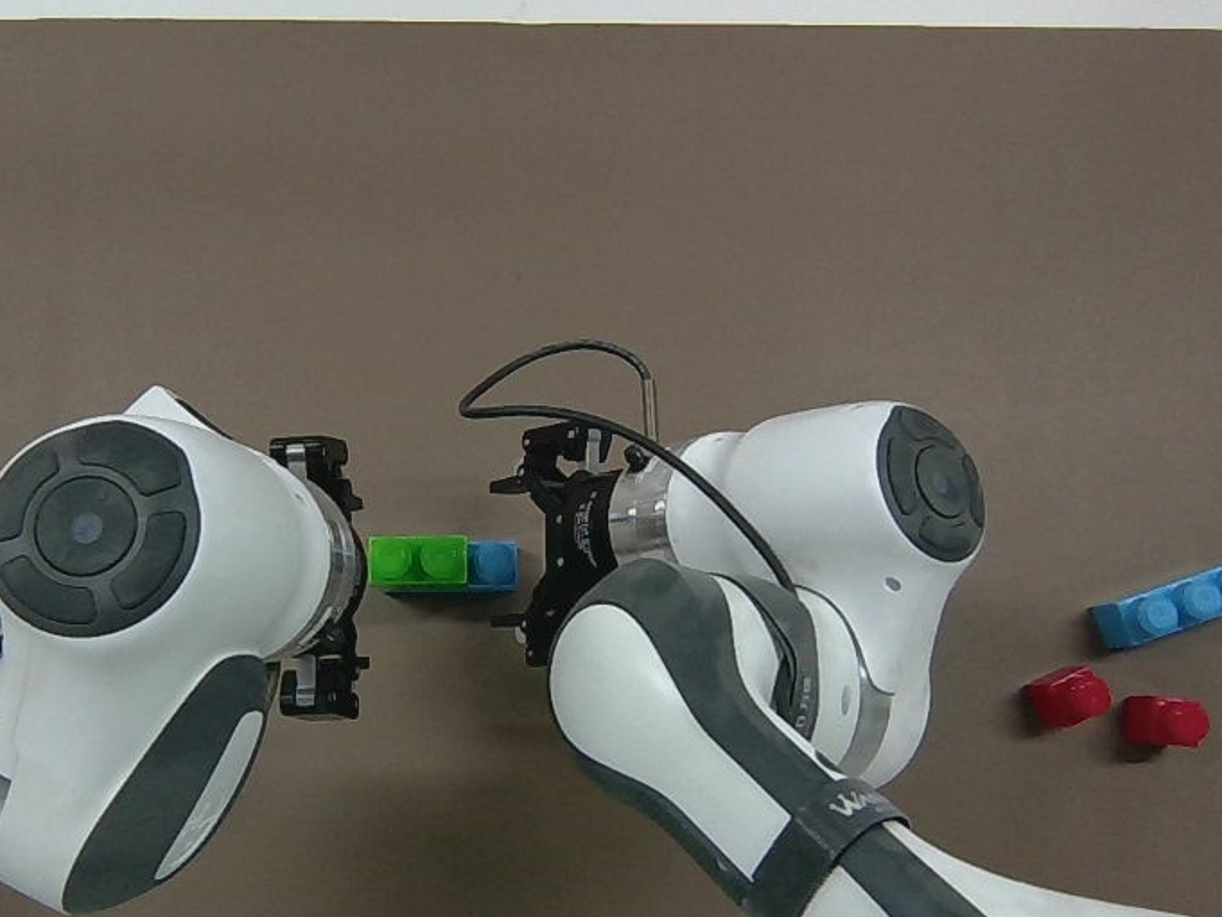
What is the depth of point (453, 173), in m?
0.888
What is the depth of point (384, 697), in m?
0.846
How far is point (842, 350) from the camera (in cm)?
87.7
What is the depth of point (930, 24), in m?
0.898
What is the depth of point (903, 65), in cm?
89.4
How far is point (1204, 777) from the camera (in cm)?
84.0
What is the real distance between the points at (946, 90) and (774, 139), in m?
0.130
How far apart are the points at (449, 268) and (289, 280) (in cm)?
11.5
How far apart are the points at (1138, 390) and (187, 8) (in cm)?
73.9
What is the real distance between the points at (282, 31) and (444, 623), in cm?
44.6
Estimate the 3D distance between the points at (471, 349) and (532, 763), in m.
0.295
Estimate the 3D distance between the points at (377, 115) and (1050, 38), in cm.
49.2
